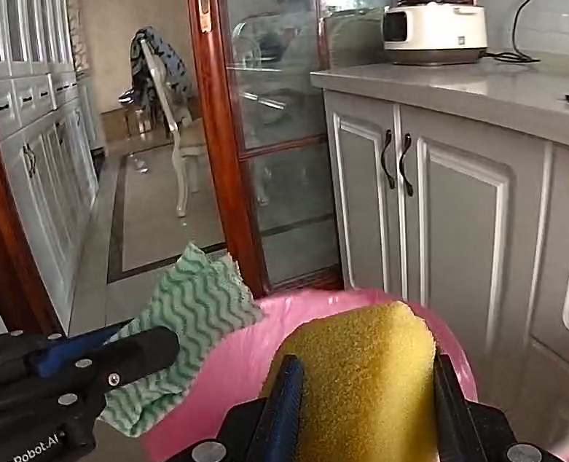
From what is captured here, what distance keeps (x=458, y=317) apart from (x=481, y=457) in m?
0.828

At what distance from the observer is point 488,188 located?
64.5cm

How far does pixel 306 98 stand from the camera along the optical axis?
135.8cm

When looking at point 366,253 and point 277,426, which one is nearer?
point 277,426

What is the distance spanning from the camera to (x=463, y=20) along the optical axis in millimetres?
991

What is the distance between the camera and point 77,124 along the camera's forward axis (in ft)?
9.707

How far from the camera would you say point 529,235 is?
581 millimetres

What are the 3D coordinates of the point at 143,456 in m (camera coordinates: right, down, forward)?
(-0.403, 0.587, 1.059)

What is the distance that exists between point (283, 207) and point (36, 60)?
1.594 meters

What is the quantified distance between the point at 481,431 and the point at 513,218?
0.612 m

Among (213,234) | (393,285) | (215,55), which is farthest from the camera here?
(213,234)

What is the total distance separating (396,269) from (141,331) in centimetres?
90.4

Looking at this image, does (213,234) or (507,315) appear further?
(213,234)

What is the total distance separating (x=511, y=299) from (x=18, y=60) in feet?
6.555

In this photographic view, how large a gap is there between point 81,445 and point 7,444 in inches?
1.05

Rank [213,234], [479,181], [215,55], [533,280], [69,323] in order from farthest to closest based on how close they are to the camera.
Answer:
[213,234], [69,323], [215,55], [479,181], [533,280]

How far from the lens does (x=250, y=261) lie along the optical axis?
1.429 m

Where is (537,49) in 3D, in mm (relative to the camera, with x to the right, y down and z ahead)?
(687, -531, 1051)

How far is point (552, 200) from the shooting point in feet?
1.700

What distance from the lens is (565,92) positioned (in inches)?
22.54

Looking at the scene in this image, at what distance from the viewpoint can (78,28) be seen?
14.168 ft

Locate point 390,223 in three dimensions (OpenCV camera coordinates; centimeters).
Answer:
(23.9, -1.8, 100.3)

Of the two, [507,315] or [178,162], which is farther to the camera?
[178,162]
